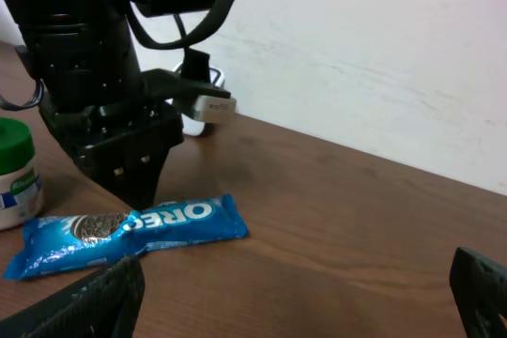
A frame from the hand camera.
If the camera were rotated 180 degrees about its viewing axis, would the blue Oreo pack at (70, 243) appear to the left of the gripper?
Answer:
No
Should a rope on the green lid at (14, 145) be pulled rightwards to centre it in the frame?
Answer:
Yes
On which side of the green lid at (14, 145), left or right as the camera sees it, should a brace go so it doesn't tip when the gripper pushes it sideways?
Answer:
Left
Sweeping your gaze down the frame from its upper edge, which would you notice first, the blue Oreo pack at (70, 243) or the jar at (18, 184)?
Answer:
The jar
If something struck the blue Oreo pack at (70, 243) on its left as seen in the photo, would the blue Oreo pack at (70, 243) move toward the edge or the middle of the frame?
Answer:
The middle
